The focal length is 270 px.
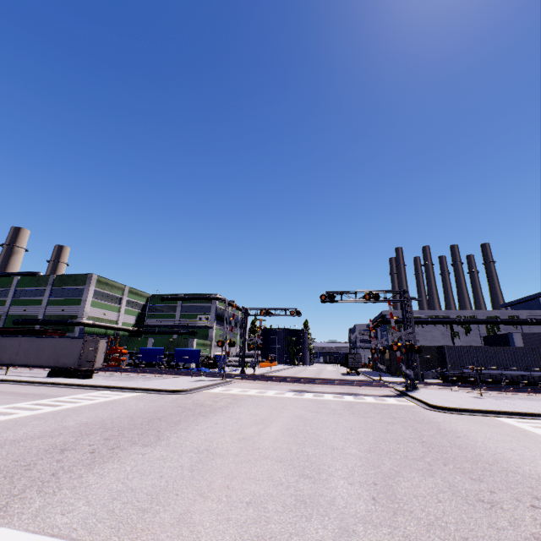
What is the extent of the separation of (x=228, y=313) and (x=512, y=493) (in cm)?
6108

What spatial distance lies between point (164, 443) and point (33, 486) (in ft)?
10.8

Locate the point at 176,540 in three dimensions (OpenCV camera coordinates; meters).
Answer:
(-1.36, 3.90, 3.91)

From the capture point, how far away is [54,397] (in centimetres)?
1516

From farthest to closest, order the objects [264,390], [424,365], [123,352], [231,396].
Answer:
1. [424,365]
2. [123,352]
3. [264,390]
4. [231,396]

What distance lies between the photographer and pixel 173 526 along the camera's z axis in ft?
13.9

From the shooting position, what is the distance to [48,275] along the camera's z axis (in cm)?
4847

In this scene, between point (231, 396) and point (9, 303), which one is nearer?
point (231, 396)

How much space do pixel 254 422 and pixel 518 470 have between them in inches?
324

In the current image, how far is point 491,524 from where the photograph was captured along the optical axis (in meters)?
4.56

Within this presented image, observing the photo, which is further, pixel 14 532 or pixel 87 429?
pixel 87 429

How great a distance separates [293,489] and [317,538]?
1605 mm

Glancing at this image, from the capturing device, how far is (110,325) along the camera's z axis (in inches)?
1898

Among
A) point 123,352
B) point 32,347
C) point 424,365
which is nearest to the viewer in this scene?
point 32,347

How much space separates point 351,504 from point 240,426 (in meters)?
6.14

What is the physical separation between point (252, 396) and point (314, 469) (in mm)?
12188

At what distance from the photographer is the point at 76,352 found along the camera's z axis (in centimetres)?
2461

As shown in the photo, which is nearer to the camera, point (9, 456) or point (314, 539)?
point (314, 539)

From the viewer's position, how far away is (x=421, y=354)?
45.0 metres

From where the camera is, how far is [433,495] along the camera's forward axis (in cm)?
548

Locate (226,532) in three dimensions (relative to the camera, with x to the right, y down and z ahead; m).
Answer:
(-0.68, 4.00, 4.13)

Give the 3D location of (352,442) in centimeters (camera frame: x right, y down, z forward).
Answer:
(266, 560, 881)

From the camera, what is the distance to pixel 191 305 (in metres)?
58.8
